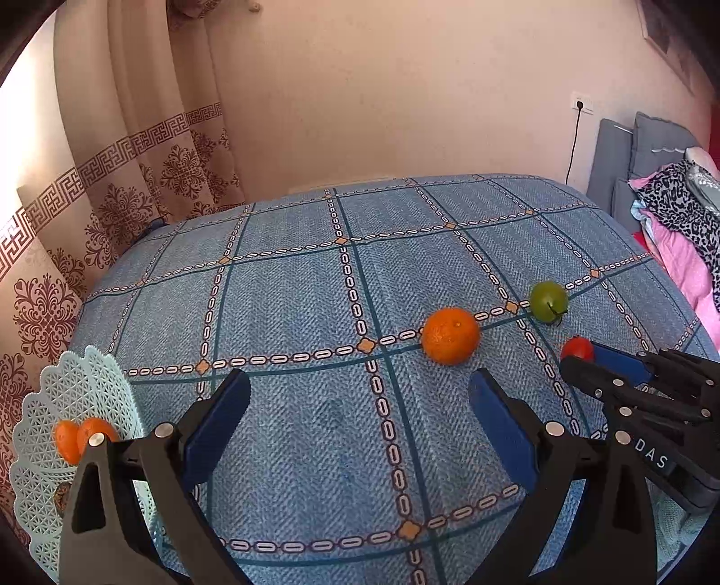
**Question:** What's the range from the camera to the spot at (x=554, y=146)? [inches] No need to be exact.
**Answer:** about 35 in

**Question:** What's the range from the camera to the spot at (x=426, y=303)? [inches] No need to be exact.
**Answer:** about 9 in

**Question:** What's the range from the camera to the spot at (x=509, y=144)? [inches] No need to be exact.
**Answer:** about 35 in

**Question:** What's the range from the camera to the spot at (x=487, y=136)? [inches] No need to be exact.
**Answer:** about 34 in

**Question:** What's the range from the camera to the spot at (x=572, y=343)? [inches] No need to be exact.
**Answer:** about 5 in

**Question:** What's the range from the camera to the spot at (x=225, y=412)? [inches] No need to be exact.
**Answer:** about 3 in

